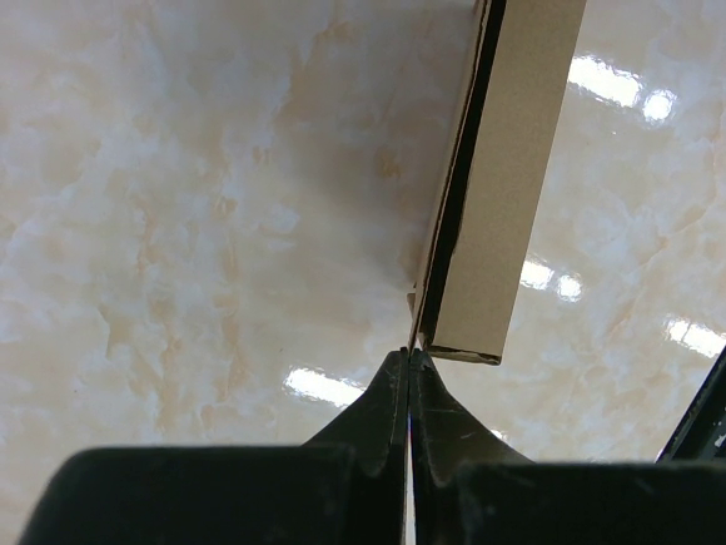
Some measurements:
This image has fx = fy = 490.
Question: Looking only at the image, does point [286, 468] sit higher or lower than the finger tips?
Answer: Lower.

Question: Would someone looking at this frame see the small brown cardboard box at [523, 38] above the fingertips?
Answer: Yes.

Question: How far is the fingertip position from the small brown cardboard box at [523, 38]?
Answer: 9.9 cm.

